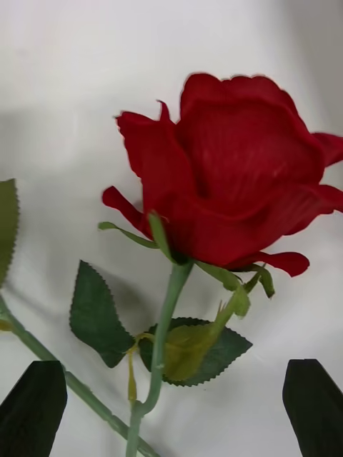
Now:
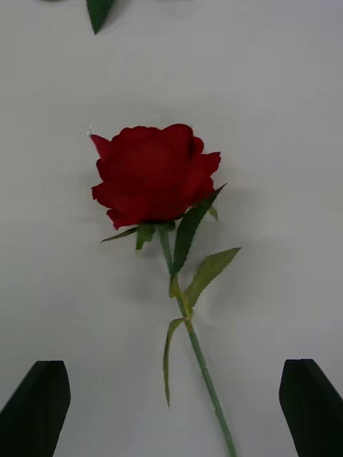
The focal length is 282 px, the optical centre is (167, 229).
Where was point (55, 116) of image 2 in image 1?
out of view
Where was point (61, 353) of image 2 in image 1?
out of view
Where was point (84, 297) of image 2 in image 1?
out of view
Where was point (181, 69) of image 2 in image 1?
out of view
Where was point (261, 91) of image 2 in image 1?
out of view
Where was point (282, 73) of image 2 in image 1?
out of view
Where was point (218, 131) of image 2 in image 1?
out of view
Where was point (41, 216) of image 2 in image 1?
out of view
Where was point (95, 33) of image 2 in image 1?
out of view
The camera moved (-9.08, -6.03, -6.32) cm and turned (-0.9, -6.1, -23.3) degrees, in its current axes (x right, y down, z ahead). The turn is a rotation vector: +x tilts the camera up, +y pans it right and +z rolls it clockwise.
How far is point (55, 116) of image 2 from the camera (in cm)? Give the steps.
Same point in image 1: out of view, so can't triangulate
Estimated depth ≈ 24.5 cm
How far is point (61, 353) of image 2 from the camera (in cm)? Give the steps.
Same point in image 1: out of view, so can't triangulate
Estimated depth ≈ 25.1 cm
